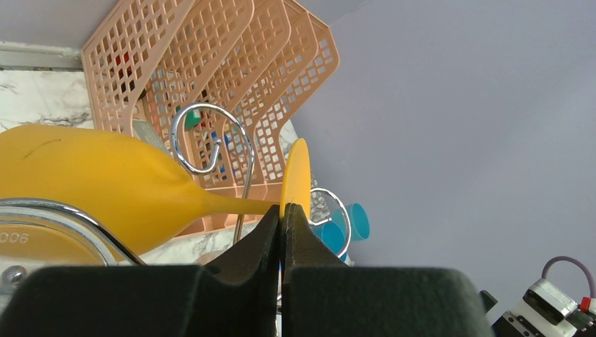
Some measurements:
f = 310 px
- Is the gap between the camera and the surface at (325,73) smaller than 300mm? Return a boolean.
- False
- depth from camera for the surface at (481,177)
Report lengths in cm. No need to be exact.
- Approximately 75cm
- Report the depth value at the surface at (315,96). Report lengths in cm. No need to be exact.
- Approximately 91cm
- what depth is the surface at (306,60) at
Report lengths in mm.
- Approximately 537mm
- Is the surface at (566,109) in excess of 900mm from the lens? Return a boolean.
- False
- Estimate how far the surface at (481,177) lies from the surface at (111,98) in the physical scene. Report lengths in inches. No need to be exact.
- Approximately 31in
